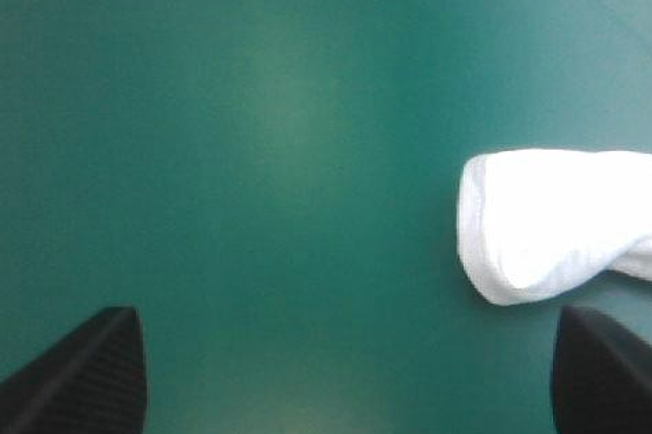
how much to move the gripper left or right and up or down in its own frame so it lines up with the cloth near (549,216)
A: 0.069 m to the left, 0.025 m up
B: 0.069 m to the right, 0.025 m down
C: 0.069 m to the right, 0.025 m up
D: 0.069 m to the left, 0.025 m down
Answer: B
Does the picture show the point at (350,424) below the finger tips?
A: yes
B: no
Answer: A
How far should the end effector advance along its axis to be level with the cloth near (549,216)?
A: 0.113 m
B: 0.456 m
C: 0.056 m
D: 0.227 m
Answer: A
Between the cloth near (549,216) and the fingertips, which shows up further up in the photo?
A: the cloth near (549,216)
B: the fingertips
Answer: A
